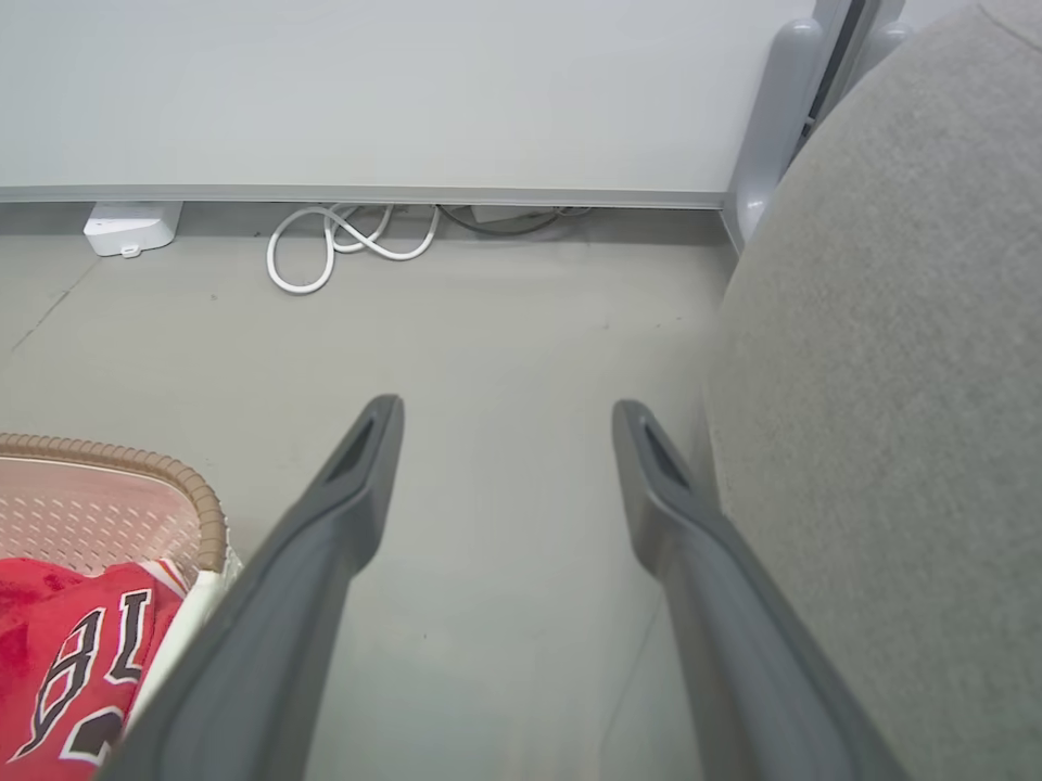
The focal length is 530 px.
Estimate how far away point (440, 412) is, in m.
0.478
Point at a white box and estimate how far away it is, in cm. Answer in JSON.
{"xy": [130, 229], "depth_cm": 62.2}
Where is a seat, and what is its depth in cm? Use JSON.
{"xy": [961, 381], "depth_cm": 13.1}
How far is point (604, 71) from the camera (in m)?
0.468
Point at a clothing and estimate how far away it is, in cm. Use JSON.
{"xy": [7, 651], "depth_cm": 24.6}
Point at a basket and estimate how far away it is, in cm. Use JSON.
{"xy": [93, 456], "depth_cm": 27.2}
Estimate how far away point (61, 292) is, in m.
0.591
